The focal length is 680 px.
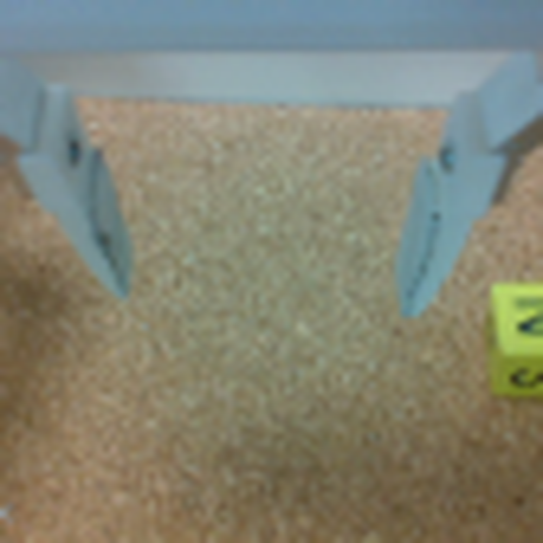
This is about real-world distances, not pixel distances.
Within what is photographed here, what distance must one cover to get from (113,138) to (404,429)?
0.239 metres

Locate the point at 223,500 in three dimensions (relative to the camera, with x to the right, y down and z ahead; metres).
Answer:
(-0.021, 0.086, 0.257)

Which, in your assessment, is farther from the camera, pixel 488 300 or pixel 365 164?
pixel 365 164

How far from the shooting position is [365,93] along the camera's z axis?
1.282ft

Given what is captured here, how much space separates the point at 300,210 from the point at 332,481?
14.3 centimetres

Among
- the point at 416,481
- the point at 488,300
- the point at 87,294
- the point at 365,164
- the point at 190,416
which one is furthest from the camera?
the point at 365,164

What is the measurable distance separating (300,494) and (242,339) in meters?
0.075

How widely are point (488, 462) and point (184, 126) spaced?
0.250 meters

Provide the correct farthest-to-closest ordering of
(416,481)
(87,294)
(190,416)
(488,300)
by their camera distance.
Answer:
(87,294) → (488,300) → (190,416) → (416,481)

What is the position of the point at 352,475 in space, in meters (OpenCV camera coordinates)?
(0.028, 0.077, 0.258)

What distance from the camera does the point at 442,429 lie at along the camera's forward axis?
26.5 centimetres

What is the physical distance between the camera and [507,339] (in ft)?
0.825

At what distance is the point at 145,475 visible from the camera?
0.267 m

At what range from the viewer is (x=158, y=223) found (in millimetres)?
352

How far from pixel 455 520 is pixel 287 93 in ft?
0.839

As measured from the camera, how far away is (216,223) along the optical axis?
348mm

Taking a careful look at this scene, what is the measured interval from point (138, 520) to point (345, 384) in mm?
96

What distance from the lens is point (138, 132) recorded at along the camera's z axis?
398mm

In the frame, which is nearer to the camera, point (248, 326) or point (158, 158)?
point (248, 326)

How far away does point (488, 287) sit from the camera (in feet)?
1.001

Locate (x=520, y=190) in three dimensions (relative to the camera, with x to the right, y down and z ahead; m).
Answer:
(0.120, -0.041, 0.339)

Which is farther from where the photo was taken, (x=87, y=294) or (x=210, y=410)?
(x=87, y=294)

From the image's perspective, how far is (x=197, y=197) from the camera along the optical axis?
0.361m
